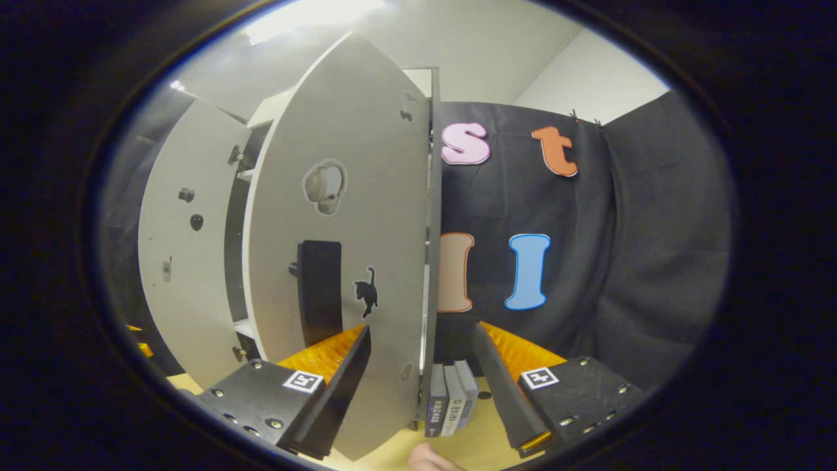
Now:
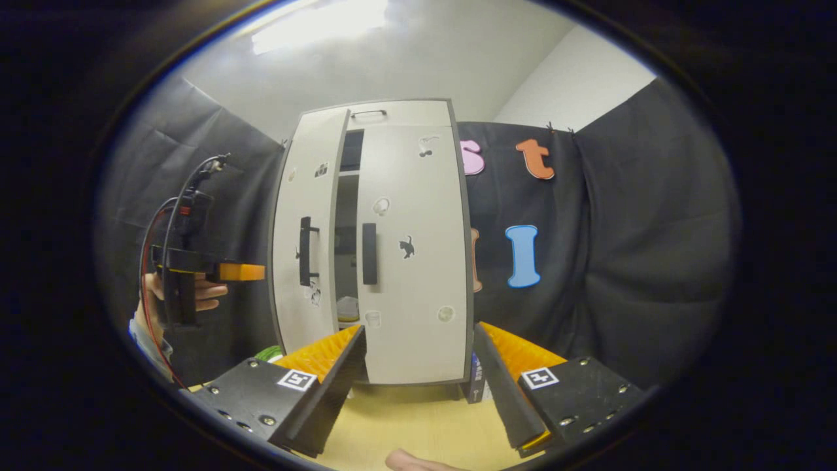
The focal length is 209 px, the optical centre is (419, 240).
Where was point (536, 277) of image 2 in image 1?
[540, 299]
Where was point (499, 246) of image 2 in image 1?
[499, 258]
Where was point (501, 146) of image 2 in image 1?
[513, 132]
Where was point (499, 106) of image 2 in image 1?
[519, 91]
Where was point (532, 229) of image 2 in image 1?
[544, 239]
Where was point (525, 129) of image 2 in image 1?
[544, 114]
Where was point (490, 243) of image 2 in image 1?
[489, 253]
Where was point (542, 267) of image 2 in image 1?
[549, 287]
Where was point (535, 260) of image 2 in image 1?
[543, 278]
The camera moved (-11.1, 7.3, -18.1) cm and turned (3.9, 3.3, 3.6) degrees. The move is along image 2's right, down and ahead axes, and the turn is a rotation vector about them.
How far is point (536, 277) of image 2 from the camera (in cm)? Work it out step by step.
Match in image 1: (540, 299)
Lens distortion: too large to triangulate
Depth by eye: about 84.4 cm
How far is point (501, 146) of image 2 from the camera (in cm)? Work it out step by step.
Match in image 1: (513, 132)
Lens distortion: too large to triangulate
Depth by eye: about 94.3 cm
